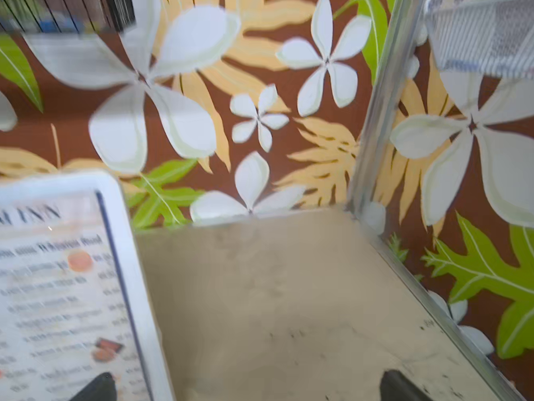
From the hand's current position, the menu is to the left.
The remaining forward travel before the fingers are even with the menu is 6.8 cm.
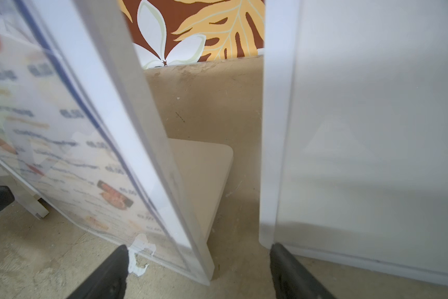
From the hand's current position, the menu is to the left.
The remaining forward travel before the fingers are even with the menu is 0.7 cm.
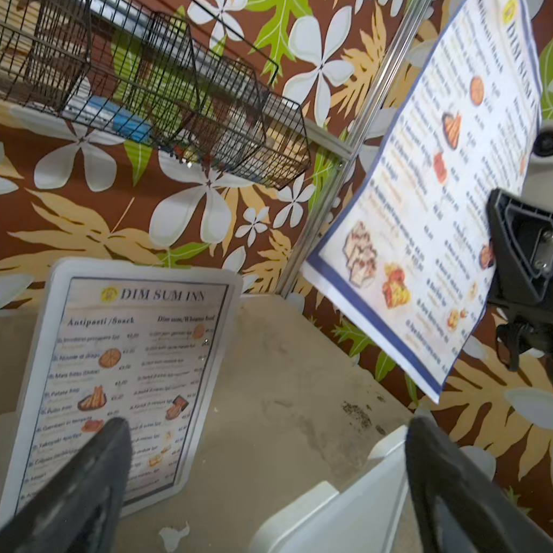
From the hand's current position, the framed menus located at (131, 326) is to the left.
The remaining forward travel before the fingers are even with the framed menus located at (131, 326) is 15.7 cm.
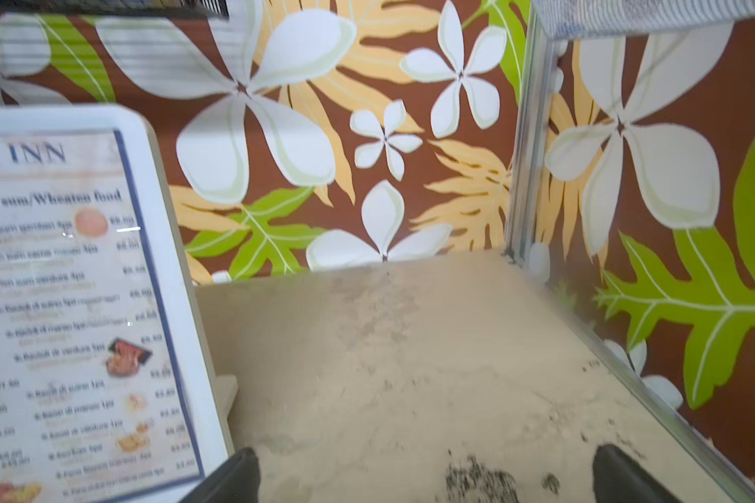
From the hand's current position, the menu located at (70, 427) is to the left.
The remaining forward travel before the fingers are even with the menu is 6.9 cm.
